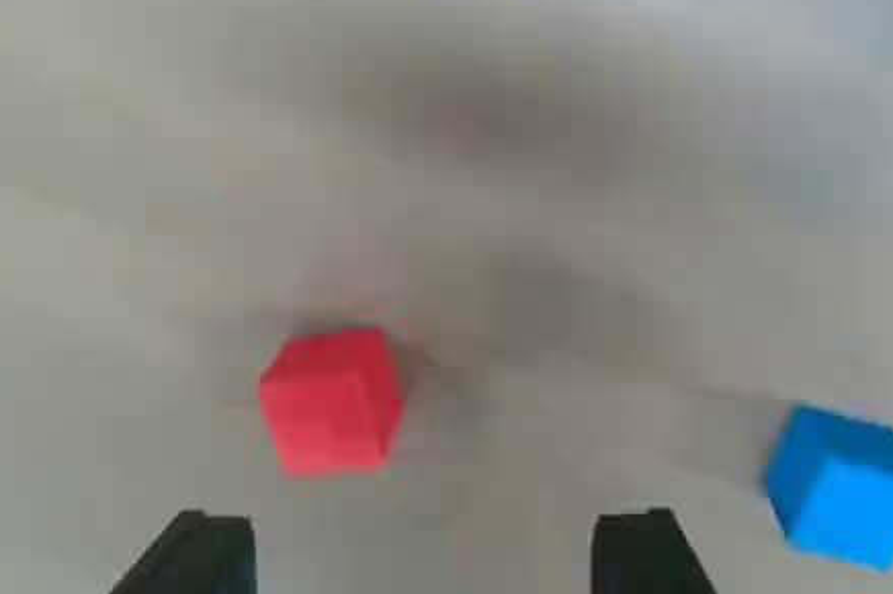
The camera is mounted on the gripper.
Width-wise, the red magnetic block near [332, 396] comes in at 0.05 m.
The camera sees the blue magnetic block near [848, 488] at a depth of 0.25 m.
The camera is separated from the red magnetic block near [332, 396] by 0.25 m.
